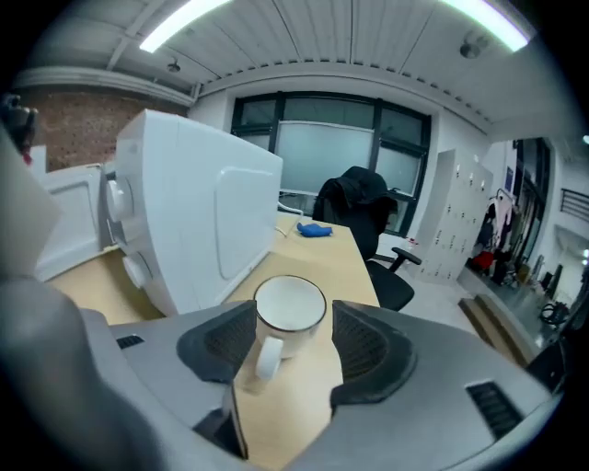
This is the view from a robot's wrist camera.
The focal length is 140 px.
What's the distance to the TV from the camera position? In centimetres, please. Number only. not in this picture
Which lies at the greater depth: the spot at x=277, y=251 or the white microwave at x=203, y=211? spot at x=277, y=251
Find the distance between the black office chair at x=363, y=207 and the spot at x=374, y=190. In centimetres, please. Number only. 15.0
